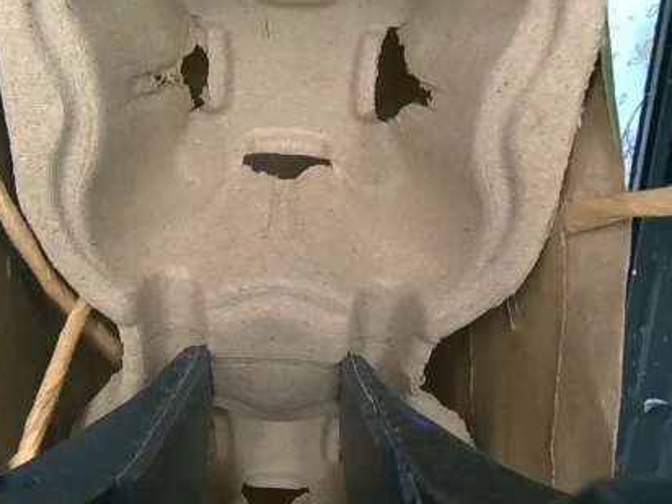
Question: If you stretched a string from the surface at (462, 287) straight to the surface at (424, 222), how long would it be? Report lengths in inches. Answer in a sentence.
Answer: The distance from the surface at (462, 287) to the surface at (424, 222) is 0.7 inches.

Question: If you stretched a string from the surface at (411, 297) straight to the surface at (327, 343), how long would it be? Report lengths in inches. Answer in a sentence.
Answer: The distance from the surface at (411, 297) to the surface at (327, 343) is 0.8 inches.

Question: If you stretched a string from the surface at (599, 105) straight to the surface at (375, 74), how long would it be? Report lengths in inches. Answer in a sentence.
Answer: The distance from the surface at (599, 105) to the surface at (375, 74) is 2.0 inches.

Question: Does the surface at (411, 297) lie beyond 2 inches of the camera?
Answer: Yes.

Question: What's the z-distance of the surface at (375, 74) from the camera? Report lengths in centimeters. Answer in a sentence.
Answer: From the viewpoint of this photo, the surface at (375, 74) is 14.8 centimeters away.

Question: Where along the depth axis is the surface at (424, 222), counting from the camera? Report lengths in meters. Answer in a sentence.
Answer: From where the picture was taken, the surface at (424, 222) is about 0.142 meters away.

